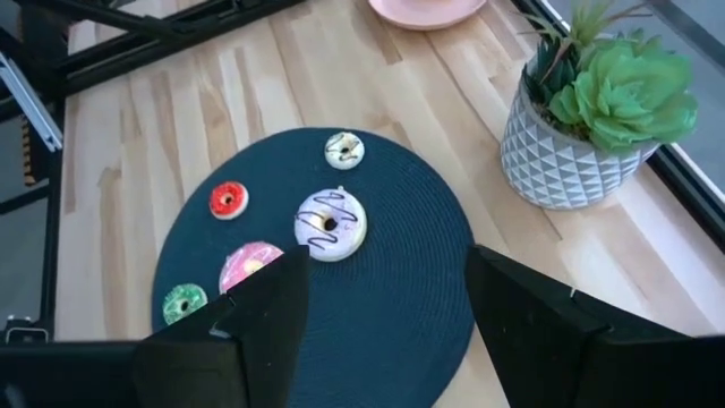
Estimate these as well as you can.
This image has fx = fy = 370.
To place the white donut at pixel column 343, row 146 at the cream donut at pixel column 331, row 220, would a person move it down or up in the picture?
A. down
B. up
A

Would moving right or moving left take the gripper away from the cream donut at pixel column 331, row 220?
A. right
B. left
A

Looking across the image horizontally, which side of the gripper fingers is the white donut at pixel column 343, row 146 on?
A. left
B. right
A

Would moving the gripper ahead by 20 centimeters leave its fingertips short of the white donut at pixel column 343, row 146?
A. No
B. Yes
B

